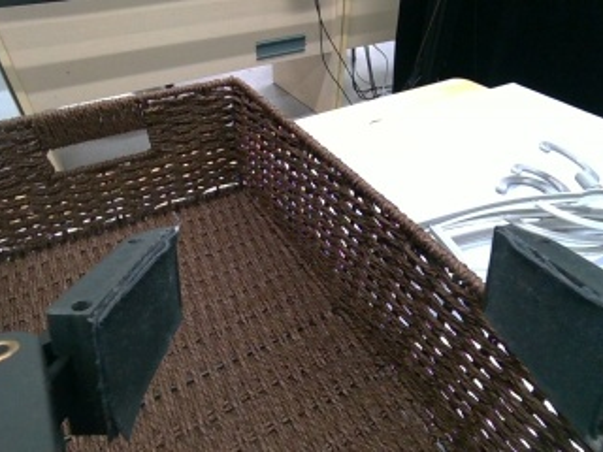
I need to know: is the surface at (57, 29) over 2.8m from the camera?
No.
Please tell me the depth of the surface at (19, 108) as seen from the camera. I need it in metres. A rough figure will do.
About 1.19m.
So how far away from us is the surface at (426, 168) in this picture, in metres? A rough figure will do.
About 0.47m.
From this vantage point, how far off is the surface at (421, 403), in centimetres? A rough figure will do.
About 25cm.
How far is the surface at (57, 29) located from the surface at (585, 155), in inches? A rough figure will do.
About 52in.
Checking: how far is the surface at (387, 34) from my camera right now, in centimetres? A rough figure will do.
About 172cm.
